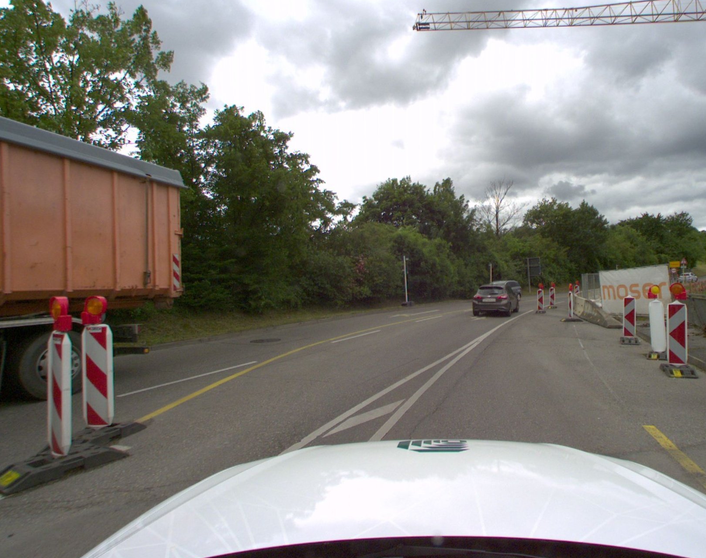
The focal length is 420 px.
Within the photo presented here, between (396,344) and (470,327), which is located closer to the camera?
(396,344)

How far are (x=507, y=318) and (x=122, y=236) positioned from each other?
14.5 m

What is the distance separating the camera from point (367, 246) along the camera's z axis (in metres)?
25.0

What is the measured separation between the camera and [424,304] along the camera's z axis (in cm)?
2641

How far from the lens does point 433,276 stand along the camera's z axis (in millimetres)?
28337

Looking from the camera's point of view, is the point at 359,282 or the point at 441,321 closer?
the point at 441,321

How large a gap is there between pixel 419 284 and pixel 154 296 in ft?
67.2

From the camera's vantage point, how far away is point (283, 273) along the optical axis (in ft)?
71.8

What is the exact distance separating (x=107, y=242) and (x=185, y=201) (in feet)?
6.12

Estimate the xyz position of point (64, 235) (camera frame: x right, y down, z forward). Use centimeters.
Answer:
(-417, -63, 714)

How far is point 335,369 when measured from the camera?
794cm

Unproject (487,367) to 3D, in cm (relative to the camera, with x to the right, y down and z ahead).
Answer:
(249, 160, 750)

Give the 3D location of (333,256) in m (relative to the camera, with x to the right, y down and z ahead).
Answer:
(-0.96, -1.29, 25.30)

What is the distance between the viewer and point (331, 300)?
23.6 m

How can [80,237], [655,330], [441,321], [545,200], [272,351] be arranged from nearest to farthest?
[80,237] < [655,330] < [272,351] < [441,321] < [545,200]

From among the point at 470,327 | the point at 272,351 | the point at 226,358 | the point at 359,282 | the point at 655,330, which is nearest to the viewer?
the point at 655,330

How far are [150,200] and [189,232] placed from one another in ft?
3.19

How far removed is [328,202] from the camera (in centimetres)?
2534

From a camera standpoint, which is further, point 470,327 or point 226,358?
point 470,327

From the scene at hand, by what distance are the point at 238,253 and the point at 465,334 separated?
10142 mm

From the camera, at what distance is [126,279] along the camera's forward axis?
8.01m

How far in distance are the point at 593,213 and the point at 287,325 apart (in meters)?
47.2

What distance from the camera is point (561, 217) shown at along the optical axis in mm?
50021
